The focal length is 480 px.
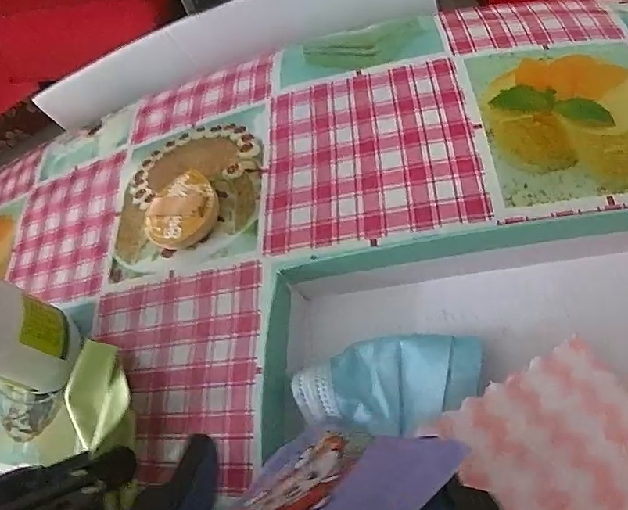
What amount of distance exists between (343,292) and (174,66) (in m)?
0.298

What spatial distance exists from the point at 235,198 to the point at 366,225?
8.8cm

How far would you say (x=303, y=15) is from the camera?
1.180 ft

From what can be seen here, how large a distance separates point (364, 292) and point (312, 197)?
7.0 cm

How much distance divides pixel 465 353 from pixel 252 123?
0.210 m

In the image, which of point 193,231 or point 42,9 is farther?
point 42,9

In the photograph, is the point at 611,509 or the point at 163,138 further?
the point at 163,138

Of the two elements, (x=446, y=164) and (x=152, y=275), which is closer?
(x=446, y=164)

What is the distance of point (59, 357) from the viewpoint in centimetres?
26.0

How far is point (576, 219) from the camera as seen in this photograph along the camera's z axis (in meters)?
0.180

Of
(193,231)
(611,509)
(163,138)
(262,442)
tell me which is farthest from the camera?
(163,138)

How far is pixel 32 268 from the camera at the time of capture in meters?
0.339

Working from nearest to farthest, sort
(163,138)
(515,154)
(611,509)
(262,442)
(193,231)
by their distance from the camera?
(611,509)
(262,442)
(515,154)
(193,231)
(163,138)

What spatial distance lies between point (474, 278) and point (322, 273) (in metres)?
0.069

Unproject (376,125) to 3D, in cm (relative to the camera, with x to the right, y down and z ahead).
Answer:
(3.7, -7.7, 27.5)

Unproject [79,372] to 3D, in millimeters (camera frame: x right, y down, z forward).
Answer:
(-133, 63, 242)

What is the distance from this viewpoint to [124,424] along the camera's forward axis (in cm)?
22.8

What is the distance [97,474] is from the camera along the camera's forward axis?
0.610 ft

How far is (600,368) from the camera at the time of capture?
15.0 cm

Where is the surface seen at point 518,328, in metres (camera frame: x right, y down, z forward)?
(0.088, 0.030, 0.190)

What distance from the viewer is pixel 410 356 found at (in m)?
0.183

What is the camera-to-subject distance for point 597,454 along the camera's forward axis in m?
0.124

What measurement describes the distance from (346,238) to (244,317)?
67mm
